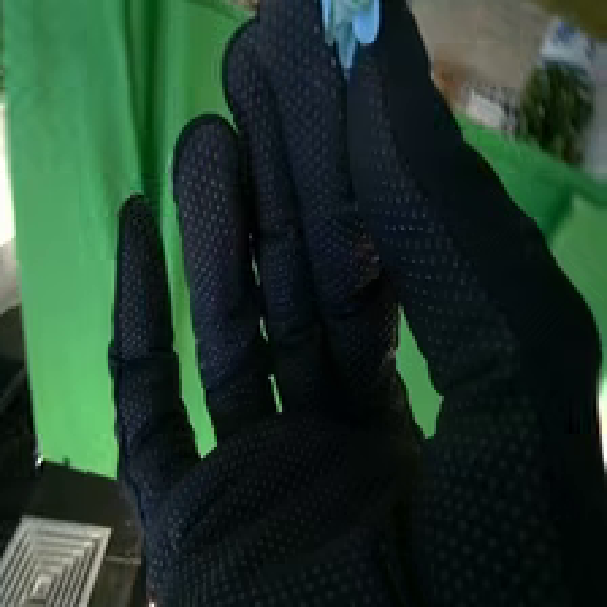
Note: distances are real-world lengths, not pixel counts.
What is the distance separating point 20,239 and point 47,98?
24.4 centimetres

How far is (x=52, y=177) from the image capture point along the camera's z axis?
782 millimetres

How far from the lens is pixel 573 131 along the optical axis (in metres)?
2.469

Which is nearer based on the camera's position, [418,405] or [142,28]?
[142,28]

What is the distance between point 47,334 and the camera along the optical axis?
35.32 inches

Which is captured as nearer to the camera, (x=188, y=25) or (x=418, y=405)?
(x=188, y=25)

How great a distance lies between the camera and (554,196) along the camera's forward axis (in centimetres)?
92.6

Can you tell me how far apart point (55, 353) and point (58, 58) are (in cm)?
49.1

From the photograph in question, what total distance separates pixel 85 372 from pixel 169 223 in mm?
400

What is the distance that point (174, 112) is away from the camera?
30.24 inches

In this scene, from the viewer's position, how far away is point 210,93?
0.787 meters

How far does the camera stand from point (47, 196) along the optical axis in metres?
0.793

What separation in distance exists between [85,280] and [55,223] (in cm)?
10.8

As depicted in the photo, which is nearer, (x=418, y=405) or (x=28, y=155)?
(x=28, y=155)

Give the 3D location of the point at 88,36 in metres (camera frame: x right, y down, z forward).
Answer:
(-0.503, -0.344, 0.700)

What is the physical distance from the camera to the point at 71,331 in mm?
904

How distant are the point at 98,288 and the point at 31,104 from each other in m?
0.294

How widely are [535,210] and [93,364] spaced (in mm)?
1398

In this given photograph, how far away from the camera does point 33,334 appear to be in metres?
0.894

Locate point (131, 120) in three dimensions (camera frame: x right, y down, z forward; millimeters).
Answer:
(-436, -254, 758)

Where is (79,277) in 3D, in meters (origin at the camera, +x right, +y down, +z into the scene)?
(-0.644, -0.038, 0.864)
